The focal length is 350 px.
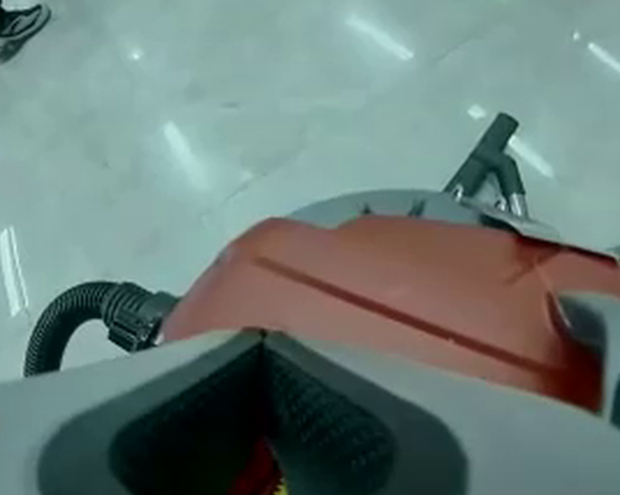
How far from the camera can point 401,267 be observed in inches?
5.28

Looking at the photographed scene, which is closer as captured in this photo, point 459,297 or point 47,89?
point 459,297

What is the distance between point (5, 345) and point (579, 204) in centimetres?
111.0

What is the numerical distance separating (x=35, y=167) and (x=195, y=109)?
1.389 ft

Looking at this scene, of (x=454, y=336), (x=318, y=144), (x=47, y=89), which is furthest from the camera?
(x=47, y=89)

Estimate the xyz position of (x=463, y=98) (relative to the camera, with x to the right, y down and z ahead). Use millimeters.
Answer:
(333, -299, 670)

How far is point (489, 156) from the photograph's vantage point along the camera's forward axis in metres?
0.579

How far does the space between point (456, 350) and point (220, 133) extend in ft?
2.132

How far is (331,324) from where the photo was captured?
0.127 metres

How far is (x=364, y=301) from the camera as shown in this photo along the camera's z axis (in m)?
0.131

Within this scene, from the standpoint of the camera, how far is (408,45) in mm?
728

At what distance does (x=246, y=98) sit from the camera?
27.40 inches

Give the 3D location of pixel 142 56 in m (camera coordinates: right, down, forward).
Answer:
(-0.448, -0.497, 0.770)

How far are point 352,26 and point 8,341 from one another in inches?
41.14

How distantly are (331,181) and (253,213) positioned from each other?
15.3 centimetres

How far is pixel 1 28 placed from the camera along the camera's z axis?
29.68 inches

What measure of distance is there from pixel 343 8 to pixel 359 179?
533 mm

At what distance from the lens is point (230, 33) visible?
778 mm

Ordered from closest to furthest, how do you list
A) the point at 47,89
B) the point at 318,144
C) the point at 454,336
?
the point at 454,336
the point at 318,144
the point at 47,89

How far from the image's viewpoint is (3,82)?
2.596ft

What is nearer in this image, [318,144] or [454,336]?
[454,336]

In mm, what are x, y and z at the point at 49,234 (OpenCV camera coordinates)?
(-530, -3, 612)

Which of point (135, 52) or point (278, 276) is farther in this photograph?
point (135, 52)
